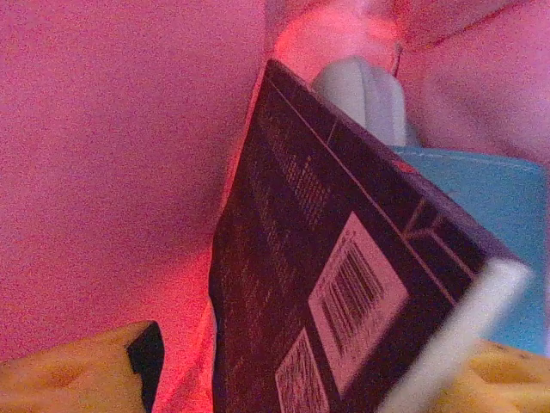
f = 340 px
The point at (55, 379) lies at roughly 0.07 m from the camera.
The distance from the point at (33, 367) to the point at (454, 358) is 0.08 m.
For the point at (454, 358) versus the point at (155, 356), closer to the camera is the point at (454, 358).
Between the point at (100, 348) and the point at (55, 379), the distance is 0.01 m.
The camera sees the point at (100, 348) at a depth of 0.07 m.
Relative to the camera, the point at (444, 385) sits at a depth of 0.06 m.
The z-distance from the camera to the point at (51, 359) is 0.07 m.
